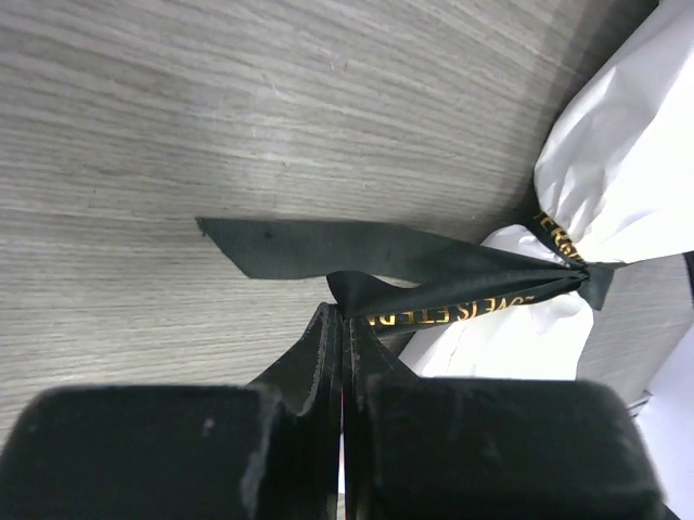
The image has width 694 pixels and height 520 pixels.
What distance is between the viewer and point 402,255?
0.202 metres

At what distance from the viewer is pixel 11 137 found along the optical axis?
0.349 feet

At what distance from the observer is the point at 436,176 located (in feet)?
0.631

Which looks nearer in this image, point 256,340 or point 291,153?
point 291,153

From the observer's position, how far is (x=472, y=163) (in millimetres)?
201

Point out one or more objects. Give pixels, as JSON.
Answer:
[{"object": "band", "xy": [466, 298]}]

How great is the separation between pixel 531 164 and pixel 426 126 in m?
0.082

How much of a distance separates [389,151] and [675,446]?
0.774 metres

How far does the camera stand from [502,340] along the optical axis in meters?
0.209

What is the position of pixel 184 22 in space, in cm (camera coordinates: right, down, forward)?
(-4.4, -6.5, 11.4)

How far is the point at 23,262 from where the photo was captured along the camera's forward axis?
0.122 metres

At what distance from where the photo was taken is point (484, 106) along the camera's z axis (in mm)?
187

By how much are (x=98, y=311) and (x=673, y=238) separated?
0.251 m

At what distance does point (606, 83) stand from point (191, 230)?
19.5 centimetres

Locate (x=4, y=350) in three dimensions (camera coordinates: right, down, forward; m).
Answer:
(-0.106, 0.027, 0.131)

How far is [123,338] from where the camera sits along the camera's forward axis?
150 mm

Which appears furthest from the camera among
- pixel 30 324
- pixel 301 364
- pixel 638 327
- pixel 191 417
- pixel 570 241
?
pixel 638 327

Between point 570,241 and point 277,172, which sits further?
point 570,241
